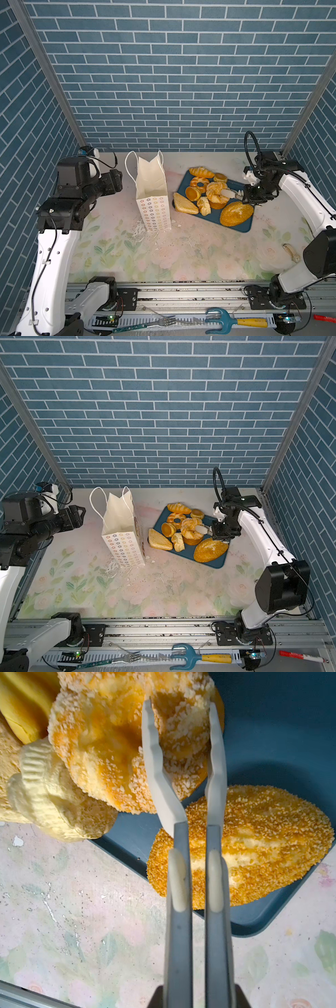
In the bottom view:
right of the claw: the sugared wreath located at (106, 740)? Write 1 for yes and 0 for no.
0
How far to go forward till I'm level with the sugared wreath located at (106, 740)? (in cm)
9.4
